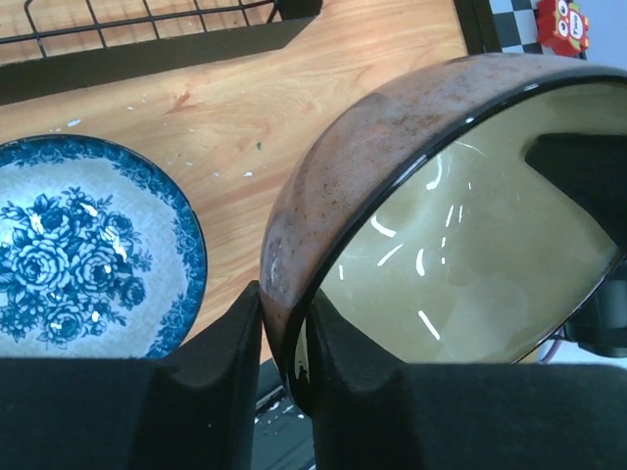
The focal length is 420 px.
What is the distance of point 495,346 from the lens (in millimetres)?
177

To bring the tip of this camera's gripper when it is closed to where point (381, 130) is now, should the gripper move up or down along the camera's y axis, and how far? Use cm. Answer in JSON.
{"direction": "up", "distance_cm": 4.4}

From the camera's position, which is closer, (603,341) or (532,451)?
(532,451)

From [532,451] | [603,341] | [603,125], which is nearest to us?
[532,451]

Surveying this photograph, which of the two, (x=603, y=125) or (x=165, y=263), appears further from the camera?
(x=165, y=263)

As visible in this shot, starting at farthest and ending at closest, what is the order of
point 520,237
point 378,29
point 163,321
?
point 378,29
point 163,321
point 520,237

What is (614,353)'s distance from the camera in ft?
1.206

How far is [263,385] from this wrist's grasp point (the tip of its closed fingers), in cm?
20.6

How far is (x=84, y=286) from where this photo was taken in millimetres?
219

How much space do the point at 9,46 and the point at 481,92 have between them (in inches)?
11.32

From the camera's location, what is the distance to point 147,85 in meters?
0.292

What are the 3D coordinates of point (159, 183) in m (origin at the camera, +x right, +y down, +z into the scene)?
(-0.075, -0.025, 0.202)

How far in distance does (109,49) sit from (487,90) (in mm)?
201

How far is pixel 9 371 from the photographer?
3.3 centimetres

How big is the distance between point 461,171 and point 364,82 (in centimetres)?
25.7

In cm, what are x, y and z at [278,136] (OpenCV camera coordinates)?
(-2.9, -8.0, 34.5)

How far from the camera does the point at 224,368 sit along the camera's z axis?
7.5 centimetres

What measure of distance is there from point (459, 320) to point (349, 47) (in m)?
0.296

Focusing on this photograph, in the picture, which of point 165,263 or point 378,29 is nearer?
point 165,263

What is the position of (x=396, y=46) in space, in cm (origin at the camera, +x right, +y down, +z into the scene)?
(8.0, -18.4, 42.0)

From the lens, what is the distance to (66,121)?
0.865 feet

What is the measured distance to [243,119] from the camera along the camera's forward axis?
1.082 ft

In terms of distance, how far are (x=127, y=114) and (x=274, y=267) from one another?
22.7cm

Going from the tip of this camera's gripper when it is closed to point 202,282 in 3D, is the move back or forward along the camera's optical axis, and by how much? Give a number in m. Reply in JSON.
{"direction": "forward", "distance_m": 0.061}

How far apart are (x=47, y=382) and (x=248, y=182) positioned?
30.2 cm

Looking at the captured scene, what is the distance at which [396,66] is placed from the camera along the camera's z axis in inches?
16.46

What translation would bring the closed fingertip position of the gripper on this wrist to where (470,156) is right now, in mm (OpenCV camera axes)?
(70, -50, 15)
